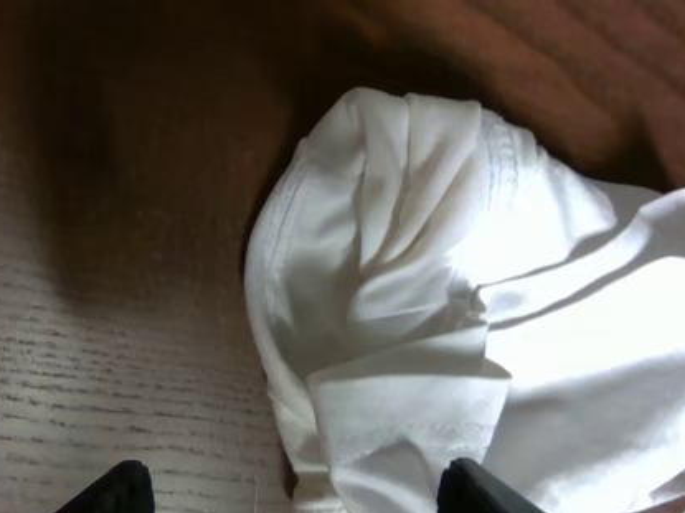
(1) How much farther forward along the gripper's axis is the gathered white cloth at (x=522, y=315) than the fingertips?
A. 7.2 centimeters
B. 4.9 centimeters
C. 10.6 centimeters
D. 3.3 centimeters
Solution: A
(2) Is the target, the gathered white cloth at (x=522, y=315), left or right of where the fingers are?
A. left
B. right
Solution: B
